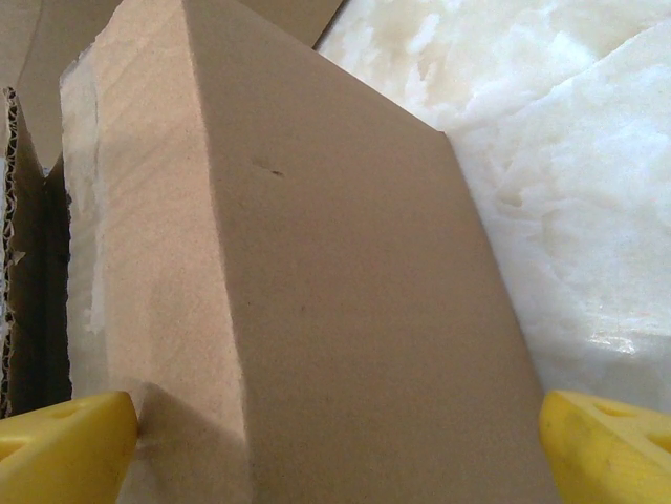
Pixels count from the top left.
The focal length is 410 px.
| distance camera to the spot at (567, 205) (m) | 0.193 |
| more distant: the spot at (600, 292) or the spot at (399, 463) | spot at (600, 292) |
| the spot at (560, 439) camera distance (m) | 0.089 |
| spatial distance the spot at (567, 205) to the spot at (177, 51) (m) | 0.176 |
| 3D dist the spot at (150, 196) to the spot at (600, 292) (m) | 0.183 |
